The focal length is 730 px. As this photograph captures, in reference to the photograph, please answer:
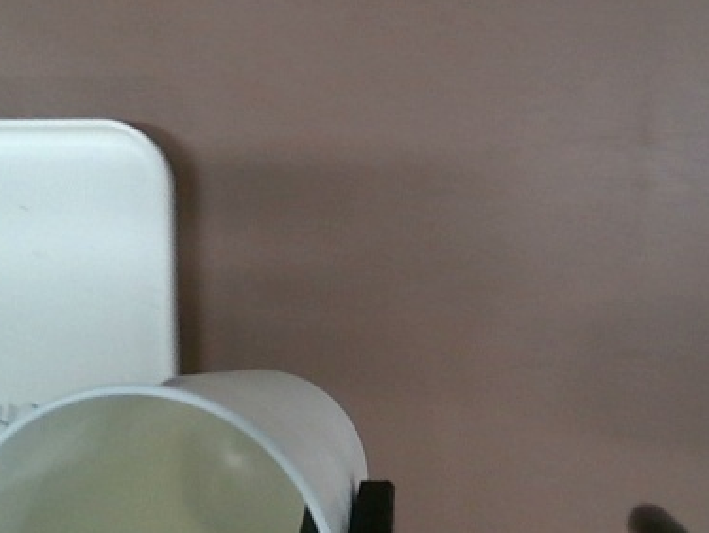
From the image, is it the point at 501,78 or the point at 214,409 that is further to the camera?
the point at 501,78

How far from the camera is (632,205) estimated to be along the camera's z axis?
1.103 feet

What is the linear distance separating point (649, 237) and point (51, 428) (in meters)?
0.275

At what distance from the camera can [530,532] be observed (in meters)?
0.364

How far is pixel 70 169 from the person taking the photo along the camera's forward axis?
37.4 cm

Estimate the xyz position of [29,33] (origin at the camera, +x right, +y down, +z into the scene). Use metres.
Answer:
(-0.162, -0.117, 0.372)

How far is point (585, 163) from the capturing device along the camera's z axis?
1.107ft

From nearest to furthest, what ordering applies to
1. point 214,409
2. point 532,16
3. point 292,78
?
point 214,409 < point 532,16 < point 292,78

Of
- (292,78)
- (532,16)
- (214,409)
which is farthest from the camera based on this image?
(292,78)

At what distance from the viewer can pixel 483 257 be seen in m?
0.351

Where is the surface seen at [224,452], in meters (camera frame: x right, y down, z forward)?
(-0.037, 0.053, 0.210)

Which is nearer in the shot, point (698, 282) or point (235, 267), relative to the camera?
point (698, 282)

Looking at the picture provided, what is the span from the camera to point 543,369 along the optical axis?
353 millimetres

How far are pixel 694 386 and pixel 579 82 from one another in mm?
156

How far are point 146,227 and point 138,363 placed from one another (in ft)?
0.230

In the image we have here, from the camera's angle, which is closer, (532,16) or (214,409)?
(214,409)

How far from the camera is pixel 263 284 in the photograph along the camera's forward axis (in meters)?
0.369

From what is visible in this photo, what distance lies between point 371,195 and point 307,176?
3.3cm

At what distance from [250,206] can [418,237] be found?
0.277ft

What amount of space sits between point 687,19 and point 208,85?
8.96 inches

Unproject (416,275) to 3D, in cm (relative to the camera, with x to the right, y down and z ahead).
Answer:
(3.1, 0.4, 35.7)

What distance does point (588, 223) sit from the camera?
0.341 m

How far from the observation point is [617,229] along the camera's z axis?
0.339 metres
